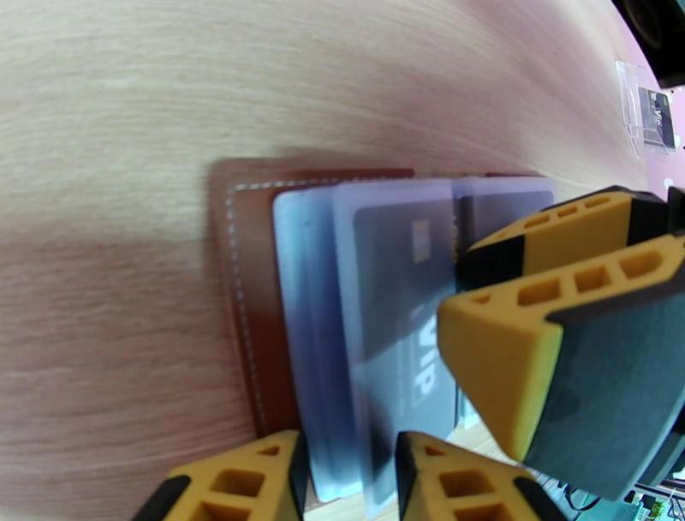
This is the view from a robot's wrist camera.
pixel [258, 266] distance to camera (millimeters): 81
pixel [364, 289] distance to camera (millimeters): 86
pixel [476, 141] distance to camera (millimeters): 127
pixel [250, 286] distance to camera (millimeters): 81
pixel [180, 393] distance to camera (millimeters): 77
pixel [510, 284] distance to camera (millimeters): 77
